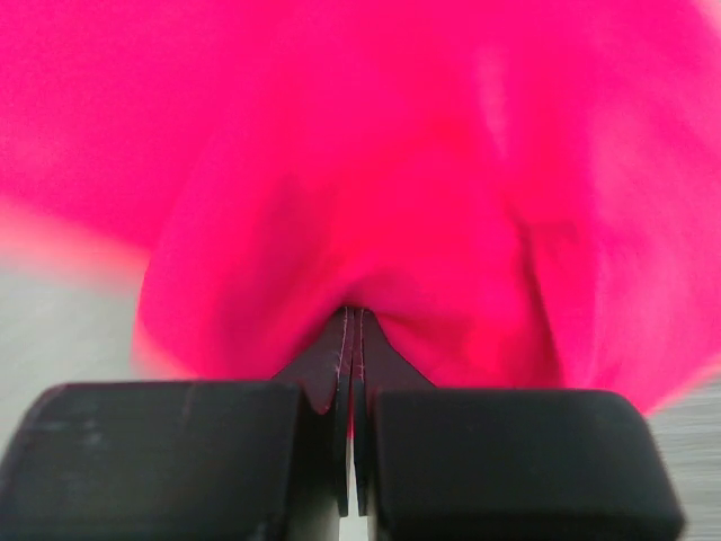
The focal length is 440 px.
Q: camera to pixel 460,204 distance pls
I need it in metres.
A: Estimated at 0.137 metres.
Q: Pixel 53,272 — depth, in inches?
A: Maybe 5.7 inches.
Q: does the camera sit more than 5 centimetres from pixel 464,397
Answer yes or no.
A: No.
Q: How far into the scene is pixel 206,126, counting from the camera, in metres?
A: Looks like 0.131 metres.
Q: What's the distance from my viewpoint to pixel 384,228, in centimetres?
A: The camera is 13.7 centimetres from pixel 384,228.
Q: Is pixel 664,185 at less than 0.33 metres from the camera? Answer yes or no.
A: Yes.
